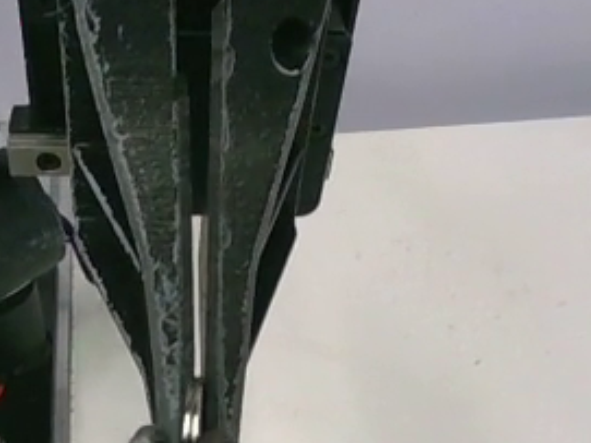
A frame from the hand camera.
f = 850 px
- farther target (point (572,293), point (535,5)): point (535,5)
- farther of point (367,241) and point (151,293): point (367,241)
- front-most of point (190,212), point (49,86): point (190,212)
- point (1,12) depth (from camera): 73 centimeters
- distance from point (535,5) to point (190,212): 73 centimeters
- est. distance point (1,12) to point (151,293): 65 centimeters
